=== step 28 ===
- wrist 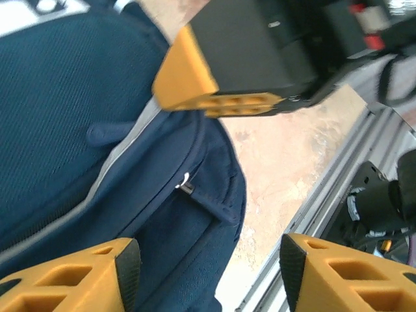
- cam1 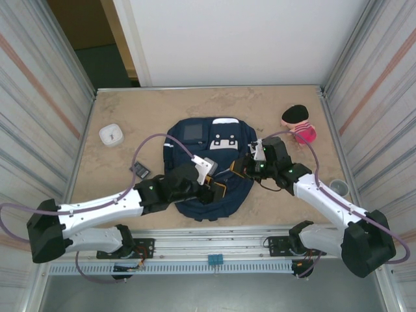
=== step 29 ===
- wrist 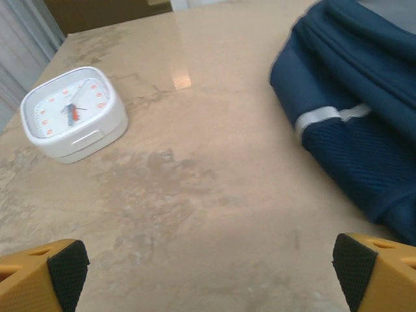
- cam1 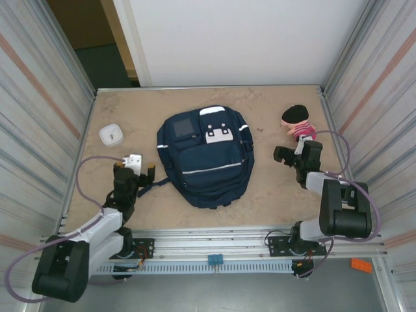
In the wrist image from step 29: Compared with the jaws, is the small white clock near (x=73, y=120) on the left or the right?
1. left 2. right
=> 1. left
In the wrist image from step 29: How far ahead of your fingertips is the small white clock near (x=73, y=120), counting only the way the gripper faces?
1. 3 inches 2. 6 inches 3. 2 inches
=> 2. 6 inches
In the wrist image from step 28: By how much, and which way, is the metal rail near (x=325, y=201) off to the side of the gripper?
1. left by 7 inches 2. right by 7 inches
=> 2. right by 7 inches
